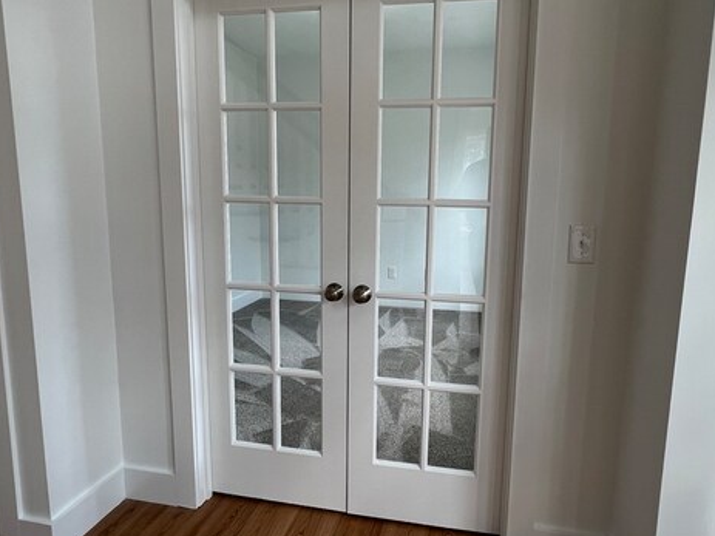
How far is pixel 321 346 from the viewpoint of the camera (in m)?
1.70

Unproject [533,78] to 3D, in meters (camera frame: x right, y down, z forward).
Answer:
(0.56, -0.60, 1.30)

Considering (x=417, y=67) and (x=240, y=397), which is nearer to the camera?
(x=417, y=67)

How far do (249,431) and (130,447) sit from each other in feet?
1.67

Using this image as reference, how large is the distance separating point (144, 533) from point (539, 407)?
61.6 inches

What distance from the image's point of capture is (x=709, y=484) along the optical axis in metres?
1.08

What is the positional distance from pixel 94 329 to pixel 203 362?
42cm

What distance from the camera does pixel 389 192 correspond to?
1561mm

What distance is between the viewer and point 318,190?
1.62 metres

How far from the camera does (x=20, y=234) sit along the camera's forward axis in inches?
57.2

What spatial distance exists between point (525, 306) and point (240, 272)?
1.10 meters

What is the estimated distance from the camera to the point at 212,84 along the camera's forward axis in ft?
5.40

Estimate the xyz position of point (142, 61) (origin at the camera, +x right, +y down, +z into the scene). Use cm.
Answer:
(-79, -77, 162)

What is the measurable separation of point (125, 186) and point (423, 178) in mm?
1149

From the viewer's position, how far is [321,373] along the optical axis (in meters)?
1.72

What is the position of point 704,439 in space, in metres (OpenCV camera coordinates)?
(0.89, 0.44, 1.06)

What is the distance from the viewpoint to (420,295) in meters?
1.57

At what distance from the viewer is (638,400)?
1.27 meters

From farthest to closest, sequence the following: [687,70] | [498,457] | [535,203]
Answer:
[498,457] → [535,203] → [687,70]

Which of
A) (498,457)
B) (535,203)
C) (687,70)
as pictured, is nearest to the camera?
(687,70)

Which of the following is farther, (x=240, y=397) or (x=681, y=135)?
(x=240, y=397)

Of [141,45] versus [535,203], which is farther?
[141,45]

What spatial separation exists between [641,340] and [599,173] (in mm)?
527
